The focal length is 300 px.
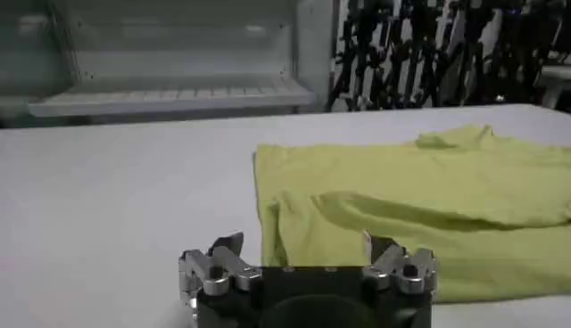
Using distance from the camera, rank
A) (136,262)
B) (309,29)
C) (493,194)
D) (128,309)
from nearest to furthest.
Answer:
(128,309) < (136,262) < (493,194) < (309,29)

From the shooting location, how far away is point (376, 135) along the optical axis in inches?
20.23

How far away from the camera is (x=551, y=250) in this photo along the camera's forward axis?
9.91 inches

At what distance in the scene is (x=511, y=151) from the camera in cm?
46.2

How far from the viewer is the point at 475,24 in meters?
1.268

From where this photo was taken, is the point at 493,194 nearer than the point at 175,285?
No

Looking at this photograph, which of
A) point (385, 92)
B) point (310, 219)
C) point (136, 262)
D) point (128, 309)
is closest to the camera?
point (128, 309)

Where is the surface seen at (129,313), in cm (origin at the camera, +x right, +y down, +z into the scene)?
(-10.5, 9.8, 19.6)

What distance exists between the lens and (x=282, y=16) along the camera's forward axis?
4.154 ft

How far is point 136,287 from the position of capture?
21.6 cm

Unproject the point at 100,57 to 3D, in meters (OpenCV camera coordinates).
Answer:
(-0.754, -0.447, 1.182)

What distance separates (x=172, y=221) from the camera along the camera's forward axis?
28.7 cm

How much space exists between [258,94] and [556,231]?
34.54 inches

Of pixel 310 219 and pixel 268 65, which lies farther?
pixel 268 65

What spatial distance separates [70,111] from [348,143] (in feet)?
2.963

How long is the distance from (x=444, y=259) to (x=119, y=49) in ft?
4.469

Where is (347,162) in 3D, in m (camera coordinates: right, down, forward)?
(0.085, -0.007, 0.409)

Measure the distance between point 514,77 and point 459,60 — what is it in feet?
0.868

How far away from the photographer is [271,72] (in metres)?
1.355

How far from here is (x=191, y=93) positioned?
1.059 m

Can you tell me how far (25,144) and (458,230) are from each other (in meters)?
0.600

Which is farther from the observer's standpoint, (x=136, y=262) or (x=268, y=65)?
(x=268, y=65)

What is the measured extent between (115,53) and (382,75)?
106.4 centimetres
